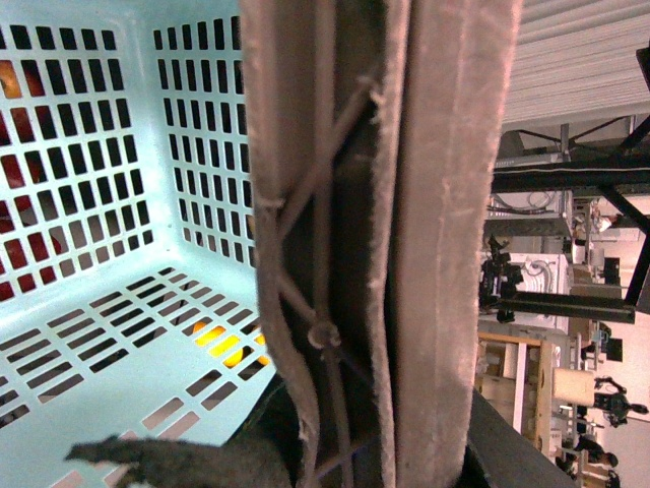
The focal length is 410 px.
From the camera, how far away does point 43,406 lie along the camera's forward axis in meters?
0.238

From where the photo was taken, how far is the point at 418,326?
0.076 metres

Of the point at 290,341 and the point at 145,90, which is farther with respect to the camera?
the point at 145,90

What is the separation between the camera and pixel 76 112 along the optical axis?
26.5cm

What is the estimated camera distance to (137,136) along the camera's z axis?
1.017 feet

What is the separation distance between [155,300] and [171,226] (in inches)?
2.60

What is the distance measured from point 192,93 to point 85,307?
7.06 inches

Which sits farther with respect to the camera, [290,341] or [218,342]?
[218,342]

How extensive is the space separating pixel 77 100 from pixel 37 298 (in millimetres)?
144

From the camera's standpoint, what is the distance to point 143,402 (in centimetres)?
24.2

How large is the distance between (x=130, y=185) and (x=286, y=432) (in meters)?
0.291

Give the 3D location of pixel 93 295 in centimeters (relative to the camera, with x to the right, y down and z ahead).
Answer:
(-18.1, 3.6, 31.7)

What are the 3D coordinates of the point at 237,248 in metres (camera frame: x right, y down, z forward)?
(-0.070, -0.001, 0.327)

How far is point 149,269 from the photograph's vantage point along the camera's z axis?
348 mm

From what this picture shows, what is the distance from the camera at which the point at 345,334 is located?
7.8 cm

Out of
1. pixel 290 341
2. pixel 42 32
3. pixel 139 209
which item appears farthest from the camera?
pixel 139 209

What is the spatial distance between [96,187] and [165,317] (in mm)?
107

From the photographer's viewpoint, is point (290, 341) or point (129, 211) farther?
point (129, 211)

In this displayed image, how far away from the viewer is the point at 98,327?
0.294m

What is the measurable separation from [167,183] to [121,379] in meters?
0.163

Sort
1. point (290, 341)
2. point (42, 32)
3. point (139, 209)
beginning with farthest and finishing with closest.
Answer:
point (139, 209), point (42, 32), point (290, 341)

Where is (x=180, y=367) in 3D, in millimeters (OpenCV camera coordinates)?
(-94, 77, 264)

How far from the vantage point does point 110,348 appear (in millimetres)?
277
